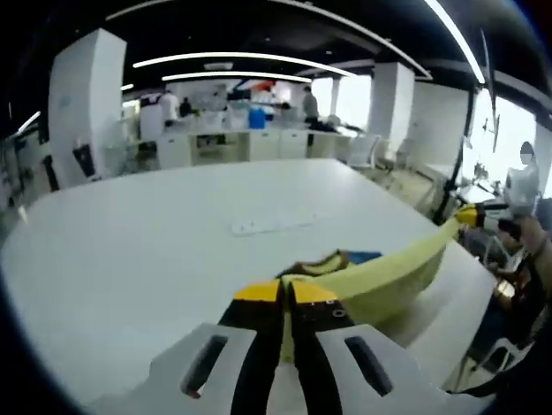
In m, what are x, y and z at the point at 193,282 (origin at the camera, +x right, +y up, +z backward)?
(-0.172, -0.157, -0.343)

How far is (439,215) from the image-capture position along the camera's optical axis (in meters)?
0.708

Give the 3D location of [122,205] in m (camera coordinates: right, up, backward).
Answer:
(-0.604, 0.001, -0.552)

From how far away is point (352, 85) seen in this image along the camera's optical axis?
4.364 m

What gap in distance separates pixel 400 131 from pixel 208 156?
14.247ft

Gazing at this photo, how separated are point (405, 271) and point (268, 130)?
2.325m

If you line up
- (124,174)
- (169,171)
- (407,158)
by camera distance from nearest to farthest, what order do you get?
(169,171), (124,174), (407,158)

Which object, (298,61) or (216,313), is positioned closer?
(216,313)

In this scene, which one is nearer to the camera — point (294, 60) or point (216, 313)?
point (216, 313)

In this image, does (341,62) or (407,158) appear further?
(341,62)

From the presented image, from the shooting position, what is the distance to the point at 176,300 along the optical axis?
0.976 feet

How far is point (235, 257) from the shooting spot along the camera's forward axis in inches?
16.55

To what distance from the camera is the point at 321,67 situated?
14.211 ft

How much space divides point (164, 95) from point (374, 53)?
16.401 feet

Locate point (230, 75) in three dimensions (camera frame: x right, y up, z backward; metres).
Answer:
(-1.602, 4.491, -5.156)

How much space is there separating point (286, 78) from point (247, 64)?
1.480 meters

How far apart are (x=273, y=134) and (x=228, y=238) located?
2049 millimetres

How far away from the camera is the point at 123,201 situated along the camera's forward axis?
0.580 m

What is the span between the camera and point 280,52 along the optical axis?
12.854ft

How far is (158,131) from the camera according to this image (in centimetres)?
177.1

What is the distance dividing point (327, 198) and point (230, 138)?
4.266 m

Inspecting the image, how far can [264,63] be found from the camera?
486.6 cm

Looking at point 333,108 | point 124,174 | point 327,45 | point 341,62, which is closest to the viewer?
point 124,174
